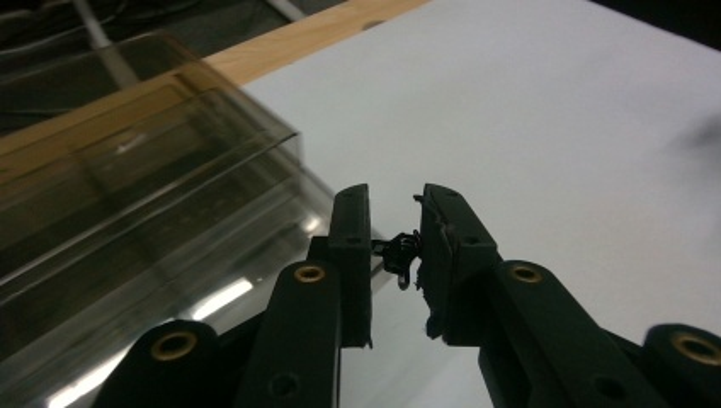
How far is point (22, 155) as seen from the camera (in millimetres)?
215

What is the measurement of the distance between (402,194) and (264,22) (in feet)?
4.937

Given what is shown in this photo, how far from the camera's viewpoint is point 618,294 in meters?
0.242

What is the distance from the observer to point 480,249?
0.075m

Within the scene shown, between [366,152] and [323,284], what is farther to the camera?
[366,152]

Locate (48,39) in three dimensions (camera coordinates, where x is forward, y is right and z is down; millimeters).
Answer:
(1419, -1204, -635)

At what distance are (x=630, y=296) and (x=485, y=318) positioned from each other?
22.8 centimetres

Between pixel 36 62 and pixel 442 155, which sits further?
pixel 36 62

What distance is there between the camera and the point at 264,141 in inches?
6.75

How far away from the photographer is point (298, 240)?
233 mm

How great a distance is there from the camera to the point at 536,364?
54 millimetres

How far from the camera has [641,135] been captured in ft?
1.119

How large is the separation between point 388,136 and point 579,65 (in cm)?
24.9

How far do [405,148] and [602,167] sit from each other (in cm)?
17.0

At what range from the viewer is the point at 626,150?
12.92 inches

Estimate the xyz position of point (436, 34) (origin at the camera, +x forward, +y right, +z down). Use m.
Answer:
(0.429, 0.091, -0.198)

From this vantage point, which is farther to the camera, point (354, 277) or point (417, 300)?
point (417, 300)
